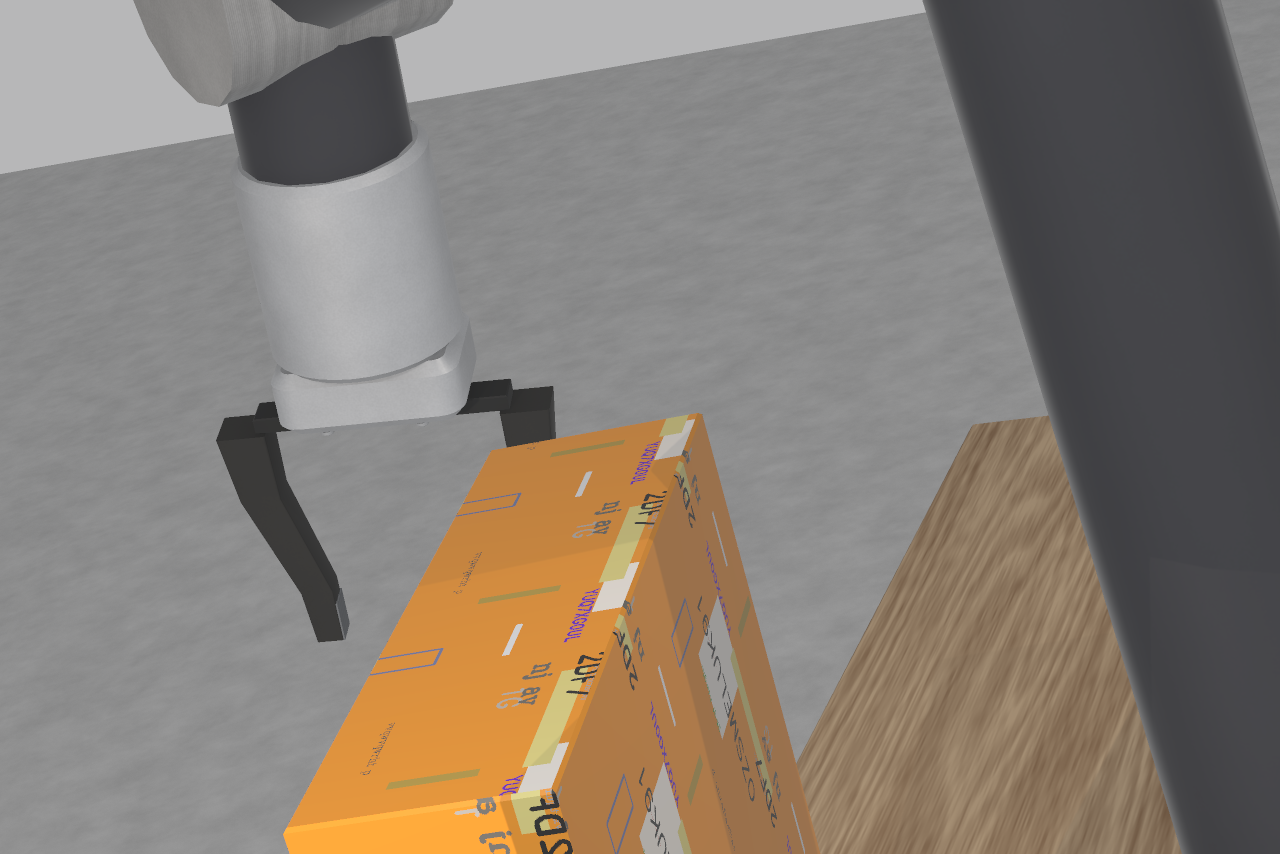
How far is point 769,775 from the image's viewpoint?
2.279 ft

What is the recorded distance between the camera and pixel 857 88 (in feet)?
16.257

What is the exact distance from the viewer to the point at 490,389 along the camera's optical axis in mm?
1032

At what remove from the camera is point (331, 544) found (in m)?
3.578

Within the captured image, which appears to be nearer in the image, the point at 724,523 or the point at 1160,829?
the point at 724,523

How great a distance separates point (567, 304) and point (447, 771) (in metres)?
3.703

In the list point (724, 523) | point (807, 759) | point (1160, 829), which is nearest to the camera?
point (724, 523)

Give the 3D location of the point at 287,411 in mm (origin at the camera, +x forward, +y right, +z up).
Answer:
(1015, -123, 5)

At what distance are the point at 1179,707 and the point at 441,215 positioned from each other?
43.1 centimetres

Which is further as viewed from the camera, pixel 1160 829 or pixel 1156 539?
pixel 1160 829

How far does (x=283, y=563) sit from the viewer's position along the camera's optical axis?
1068mm

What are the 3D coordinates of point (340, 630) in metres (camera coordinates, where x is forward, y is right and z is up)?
(1.082, -0.111, -0.075)

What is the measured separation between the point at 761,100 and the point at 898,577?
381.9 centimetres

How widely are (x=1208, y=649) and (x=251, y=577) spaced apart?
9.784 feet

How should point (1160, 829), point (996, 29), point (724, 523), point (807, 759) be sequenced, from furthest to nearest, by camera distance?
point (807, 759) → point (1160, 829) → point (724, 523) → point (996, 29)

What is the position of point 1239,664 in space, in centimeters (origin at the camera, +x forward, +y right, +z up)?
(62.2, 12.8, -5.1)

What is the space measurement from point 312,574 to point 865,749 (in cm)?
23.1

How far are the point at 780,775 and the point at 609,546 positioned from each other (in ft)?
0.344

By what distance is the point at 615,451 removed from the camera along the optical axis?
2.238 ft

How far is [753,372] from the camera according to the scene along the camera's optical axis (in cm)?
376.4

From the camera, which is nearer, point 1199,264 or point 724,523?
point 1199,264

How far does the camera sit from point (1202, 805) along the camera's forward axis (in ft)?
2.108

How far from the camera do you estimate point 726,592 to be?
26.97 inches
